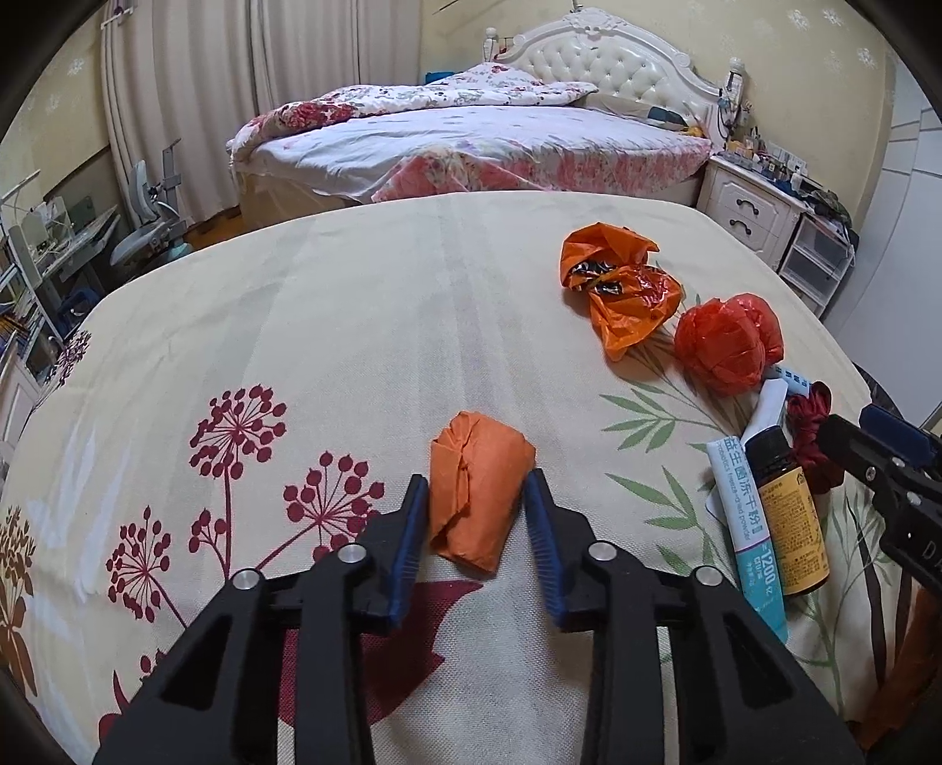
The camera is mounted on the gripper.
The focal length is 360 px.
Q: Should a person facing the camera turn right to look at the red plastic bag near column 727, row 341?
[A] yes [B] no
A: B
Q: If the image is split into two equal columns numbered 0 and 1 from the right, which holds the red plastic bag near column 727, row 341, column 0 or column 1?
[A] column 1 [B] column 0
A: B
